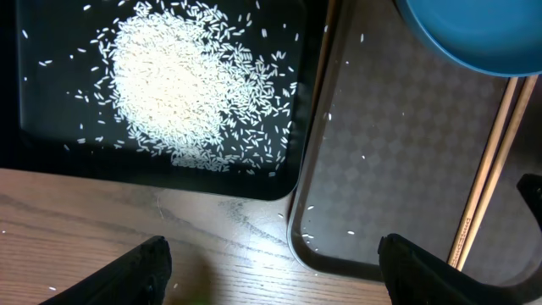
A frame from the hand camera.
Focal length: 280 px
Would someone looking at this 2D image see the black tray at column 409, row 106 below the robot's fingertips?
no
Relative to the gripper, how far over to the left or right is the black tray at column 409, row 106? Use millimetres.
right 130
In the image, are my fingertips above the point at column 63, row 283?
yes
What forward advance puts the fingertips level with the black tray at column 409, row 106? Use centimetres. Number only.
18.3
